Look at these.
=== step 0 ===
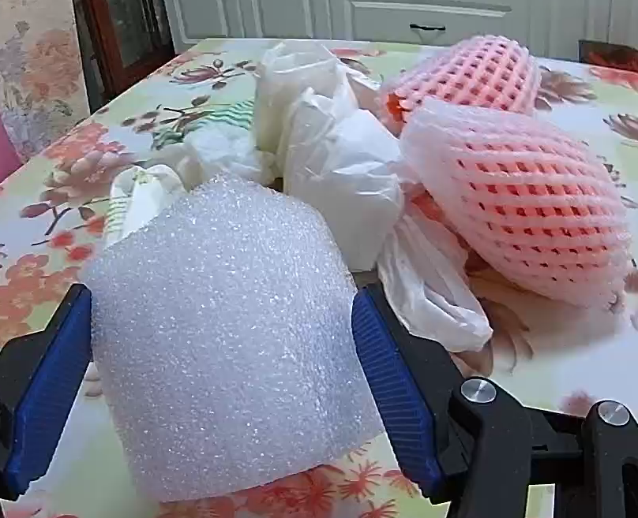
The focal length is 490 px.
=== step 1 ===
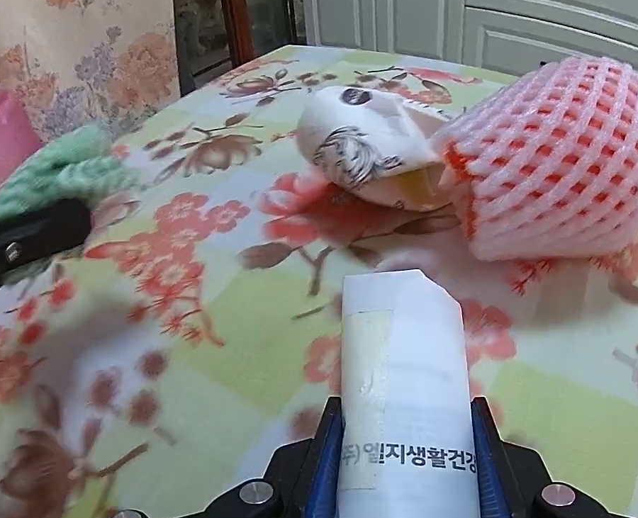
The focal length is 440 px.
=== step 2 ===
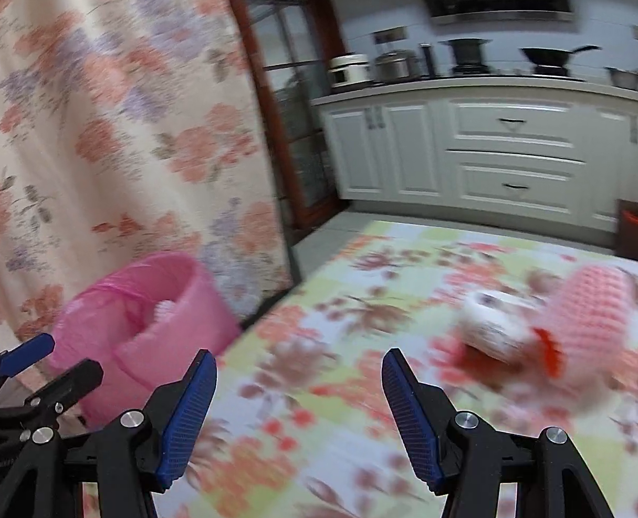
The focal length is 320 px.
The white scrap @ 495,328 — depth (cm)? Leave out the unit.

21.7

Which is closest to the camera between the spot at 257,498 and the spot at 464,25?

spot at 257,498

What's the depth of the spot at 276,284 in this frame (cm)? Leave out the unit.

76.9

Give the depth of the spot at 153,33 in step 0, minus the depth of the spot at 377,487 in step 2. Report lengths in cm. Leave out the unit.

186.1

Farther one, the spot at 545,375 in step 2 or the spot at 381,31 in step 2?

spot at 381,31 in step 2

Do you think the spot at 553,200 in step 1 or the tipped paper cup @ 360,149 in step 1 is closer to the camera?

spot at 553,200 in step 1

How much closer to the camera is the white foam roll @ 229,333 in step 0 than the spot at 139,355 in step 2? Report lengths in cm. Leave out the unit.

14.4

